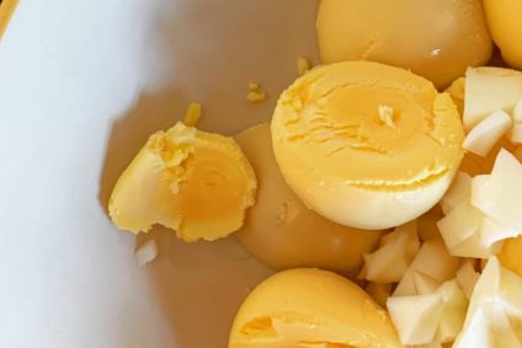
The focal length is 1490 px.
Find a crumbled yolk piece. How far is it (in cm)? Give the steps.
Position in the image: (185, 186)
Opposite edges: (111, 197), (254, 175)
Size in pixels = sqrt((254 - 111)^2 + (197 - 175)^2) = 145 px
Physical size: about 2.5 cm
Depth = focal length * physical size / size in pixels = 1490 * 2.5 / 145 = 25.7 cm
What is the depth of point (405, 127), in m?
0.242
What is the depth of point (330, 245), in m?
0.254
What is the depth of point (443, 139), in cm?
24.2
